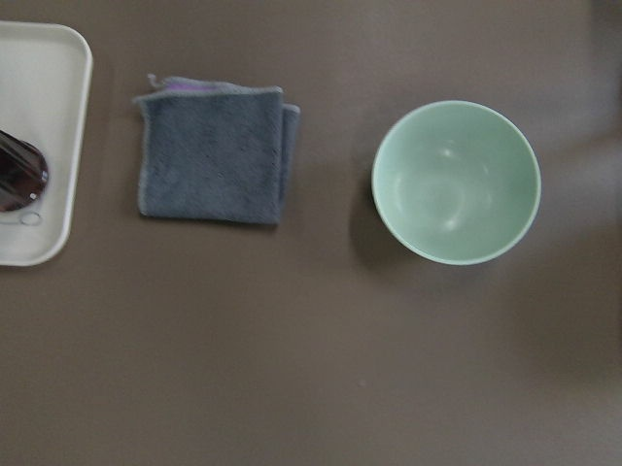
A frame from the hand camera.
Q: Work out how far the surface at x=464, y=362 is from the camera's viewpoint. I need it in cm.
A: 39.9 centimetres
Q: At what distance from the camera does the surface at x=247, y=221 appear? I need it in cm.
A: 40.1 centimetres
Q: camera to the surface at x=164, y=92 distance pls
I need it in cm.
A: 42.0 centimetres
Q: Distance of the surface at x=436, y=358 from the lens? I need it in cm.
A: 39.9 centimetres
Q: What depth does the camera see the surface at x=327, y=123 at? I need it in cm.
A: 42.4 centimetres
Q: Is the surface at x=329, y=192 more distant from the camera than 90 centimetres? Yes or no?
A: no
